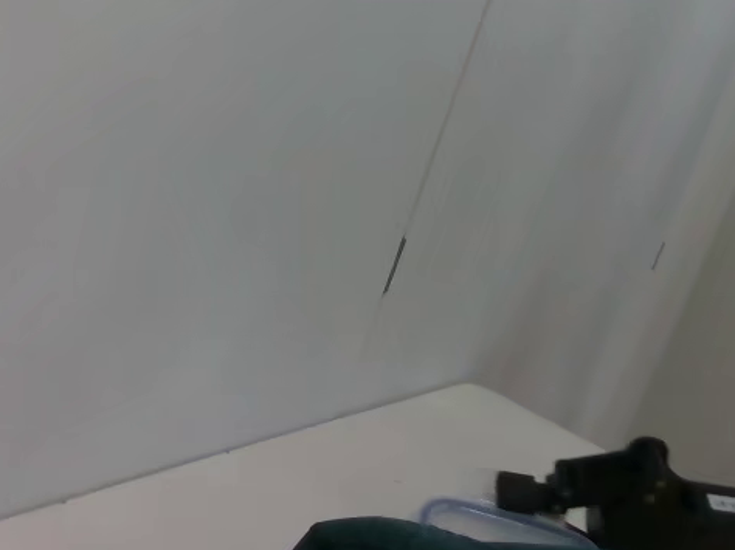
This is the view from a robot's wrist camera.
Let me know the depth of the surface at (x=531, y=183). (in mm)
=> Approx. 797 millimeters.
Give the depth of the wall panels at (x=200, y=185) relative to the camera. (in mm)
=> Approx. 452 millimeters.
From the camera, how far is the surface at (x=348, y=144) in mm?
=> Approx. 542 millimeters.
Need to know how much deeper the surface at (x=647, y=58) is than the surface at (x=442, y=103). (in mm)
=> Approx. 293 millimeters.
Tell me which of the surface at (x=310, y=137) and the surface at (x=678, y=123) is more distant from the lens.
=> The surface at (x=678, y=123).
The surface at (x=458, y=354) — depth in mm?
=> Approx. 822 millimeters.
